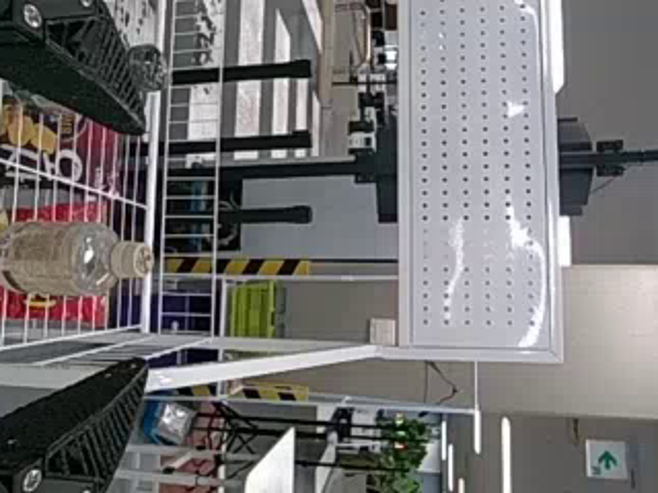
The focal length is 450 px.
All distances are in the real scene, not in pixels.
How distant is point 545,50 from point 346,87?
284.07 inches

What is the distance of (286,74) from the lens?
186.5 centimetres

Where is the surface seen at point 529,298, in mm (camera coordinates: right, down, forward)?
(245, 64, 548)

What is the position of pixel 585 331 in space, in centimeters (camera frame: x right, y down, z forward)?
(116.1, 38.7, 202.8)

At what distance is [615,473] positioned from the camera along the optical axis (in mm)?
2721

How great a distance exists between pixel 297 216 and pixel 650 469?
8.546 ft

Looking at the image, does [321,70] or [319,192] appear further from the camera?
[321,70]

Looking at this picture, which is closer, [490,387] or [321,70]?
[490,387]

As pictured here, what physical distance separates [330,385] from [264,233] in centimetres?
85.1

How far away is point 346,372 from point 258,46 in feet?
9.493

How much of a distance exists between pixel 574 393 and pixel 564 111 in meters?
2.483

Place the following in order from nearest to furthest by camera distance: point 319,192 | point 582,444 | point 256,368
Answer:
point 256,368
point 319,192
point 582,444

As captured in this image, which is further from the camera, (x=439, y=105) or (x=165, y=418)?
(x=165, y=418)

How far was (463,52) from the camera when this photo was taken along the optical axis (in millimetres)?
575

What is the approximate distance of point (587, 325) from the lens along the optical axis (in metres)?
2.029

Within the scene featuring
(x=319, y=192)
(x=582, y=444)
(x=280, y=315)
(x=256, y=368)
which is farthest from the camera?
(x=582, y=444)

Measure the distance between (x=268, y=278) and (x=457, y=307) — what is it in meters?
1.469

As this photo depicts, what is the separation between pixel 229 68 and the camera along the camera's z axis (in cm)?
187.2

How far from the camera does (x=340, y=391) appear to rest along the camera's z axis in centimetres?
217.5

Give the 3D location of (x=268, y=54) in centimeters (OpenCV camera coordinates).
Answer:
(-54.6, -173.0, 398.9)

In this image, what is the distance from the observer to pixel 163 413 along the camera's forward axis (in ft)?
7.088

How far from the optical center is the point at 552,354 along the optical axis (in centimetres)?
53.3

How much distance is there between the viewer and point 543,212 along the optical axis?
553mm
